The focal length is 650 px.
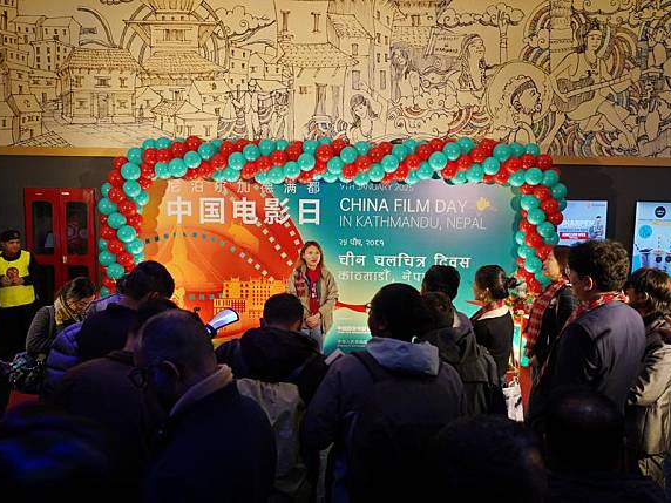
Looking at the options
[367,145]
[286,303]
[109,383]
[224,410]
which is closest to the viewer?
[224,410]

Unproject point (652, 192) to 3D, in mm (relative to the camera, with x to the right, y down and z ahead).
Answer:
(4027, -744, 8294)

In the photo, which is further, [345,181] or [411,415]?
[345,181]

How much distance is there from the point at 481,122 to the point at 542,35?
1.31 metres

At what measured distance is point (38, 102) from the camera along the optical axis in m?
8.33

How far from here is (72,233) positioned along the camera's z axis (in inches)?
324

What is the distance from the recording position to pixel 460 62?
830 centimetres

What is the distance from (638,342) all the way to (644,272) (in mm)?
571

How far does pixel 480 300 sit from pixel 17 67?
697cm

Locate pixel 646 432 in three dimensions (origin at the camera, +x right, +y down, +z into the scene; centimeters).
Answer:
(156, 90, 327)

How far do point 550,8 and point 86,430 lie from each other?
8.48m

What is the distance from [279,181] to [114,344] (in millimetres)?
4547

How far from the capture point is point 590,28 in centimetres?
823

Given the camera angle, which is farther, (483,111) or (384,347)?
(483,111)

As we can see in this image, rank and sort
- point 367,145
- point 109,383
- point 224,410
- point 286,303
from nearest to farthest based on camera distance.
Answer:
point 224,410 < point 109,383 < point 286,303 < point 367,145

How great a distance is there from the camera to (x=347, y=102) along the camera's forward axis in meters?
8.35

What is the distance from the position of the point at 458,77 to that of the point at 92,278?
532cm

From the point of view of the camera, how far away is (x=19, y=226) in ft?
27.5

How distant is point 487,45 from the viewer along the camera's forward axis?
8.27 metres

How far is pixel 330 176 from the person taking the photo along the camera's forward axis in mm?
7328

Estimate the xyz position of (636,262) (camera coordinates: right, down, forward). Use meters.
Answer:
(3.79, 0.13, 8.23)

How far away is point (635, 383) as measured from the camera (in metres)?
3.21

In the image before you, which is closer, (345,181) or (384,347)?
(384,347)
